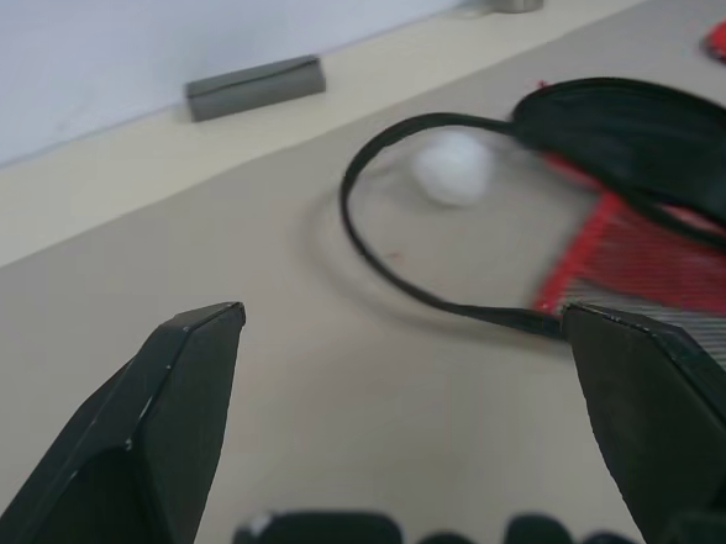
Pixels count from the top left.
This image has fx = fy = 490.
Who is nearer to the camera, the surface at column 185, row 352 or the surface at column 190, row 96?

the surface at column 185, row 352

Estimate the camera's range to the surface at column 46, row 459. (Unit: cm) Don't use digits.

six centimetres

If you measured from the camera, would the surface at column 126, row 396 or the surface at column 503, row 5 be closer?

the surface at column 126, row 396

